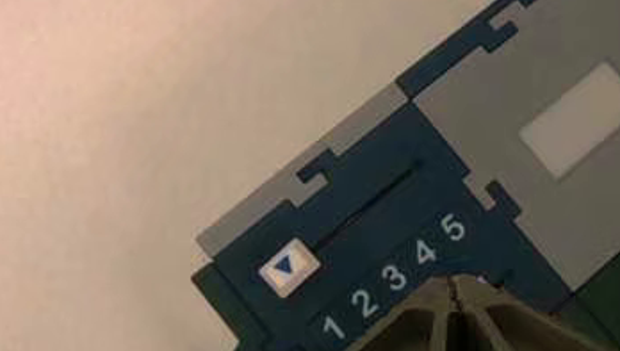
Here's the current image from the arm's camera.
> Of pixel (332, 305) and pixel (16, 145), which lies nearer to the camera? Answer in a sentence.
That's pixel (332, 305).
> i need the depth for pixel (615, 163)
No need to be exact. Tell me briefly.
Close to 0.30 metres.
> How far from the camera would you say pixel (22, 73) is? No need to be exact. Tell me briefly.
0.41 metres or so.
